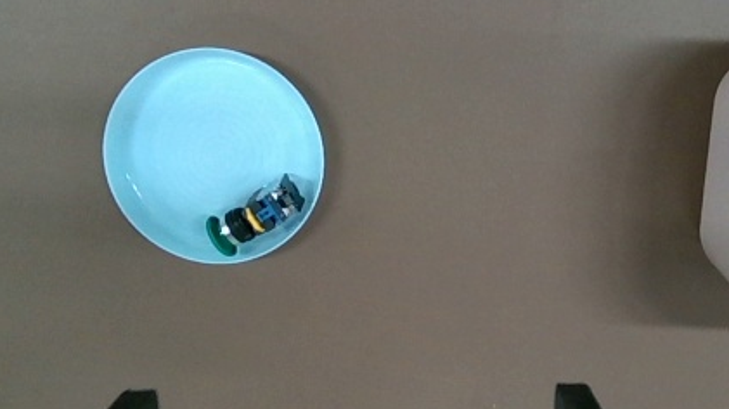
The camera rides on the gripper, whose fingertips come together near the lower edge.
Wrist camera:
Tell me whether the light blue plate located at column 208, row 125 is above or below the gripper axis in the wrist view, and how far. Measure in centimetres. Round it.

4 centimetres up

How should I move, left or right, to get my gripper in line with the light blue plate located at column 208, row 125?

Left

How far forward, along the gripper's axis, is the light blue plate located at column 208, row 125 from the tips of the jaws, in centimetres? Round it.

Approx. 41 centimetres

